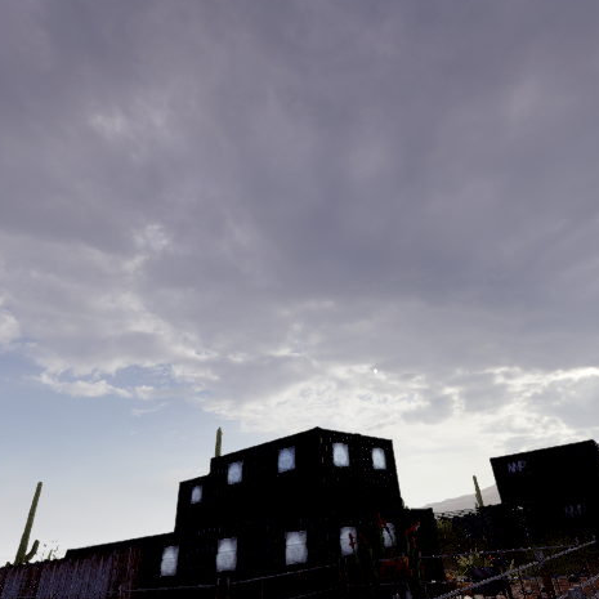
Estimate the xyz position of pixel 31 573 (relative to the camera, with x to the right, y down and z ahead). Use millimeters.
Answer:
(-11685, 12430, 20758)

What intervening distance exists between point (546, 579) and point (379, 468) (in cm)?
1110

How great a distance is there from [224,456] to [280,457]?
10.8ft

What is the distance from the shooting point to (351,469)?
15.6m

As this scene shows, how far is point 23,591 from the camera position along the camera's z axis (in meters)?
20.7

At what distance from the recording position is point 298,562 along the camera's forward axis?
12.5 meters

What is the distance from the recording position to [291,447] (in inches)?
614

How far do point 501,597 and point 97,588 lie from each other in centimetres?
1406

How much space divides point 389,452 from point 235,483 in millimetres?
6384

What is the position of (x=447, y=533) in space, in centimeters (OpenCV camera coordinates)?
(967, 1532, 2670)

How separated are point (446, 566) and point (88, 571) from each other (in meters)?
17.9

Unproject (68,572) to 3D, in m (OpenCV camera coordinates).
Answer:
(-9.02, 11.14, 18.52)

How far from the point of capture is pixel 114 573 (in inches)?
641

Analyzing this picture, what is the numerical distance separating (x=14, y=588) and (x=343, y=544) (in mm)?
16978

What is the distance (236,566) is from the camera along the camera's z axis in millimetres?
12316

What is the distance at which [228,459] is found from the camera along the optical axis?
17.8 metres

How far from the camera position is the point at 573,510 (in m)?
21.8

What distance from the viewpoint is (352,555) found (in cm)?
1405
